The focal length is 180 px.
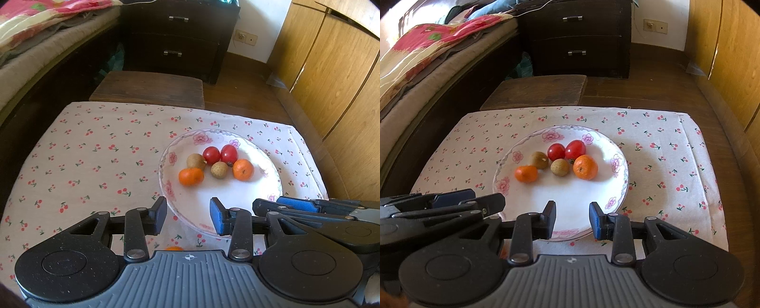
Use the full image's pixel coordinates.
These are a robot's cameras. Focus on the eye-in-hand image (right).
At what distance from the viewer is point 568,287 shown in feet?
0.14

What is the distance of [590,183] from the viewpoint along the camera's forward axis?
0.25 metres

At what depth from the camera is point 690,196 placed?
0.21m

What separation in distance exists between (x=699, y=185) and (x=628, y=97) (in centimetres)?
67.2

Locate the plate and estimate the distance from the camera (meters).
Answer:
(570, 213), 0.223 meters

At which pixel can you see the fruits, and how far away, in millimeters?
(557, 162), 250 millimeters

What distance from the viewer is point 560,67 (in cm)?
87.4

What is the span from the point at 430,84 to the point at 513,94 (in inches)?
9.88

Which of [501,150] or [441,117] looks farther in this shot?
[441,117]

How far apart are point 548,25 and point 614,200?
2.921ft

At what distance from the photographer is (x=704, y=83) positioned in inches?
28.76

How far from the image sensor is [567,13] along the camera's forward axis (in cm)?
60.6

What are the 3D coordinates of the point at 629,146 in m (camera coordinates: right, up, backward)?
(0.098, 0.030, -0.285)

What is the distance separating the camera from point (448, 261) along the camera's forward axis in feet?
0.15

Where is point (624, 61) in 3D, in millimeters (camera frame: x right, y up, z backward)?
(277, 542, -789)

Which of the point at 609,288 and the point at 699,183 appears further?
the point at 699,183

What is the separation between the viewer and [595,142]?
27.0cm

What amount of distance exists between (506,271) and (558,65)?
1.00 meters

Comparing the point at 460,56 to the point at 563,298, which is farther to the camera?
the point at 460,56
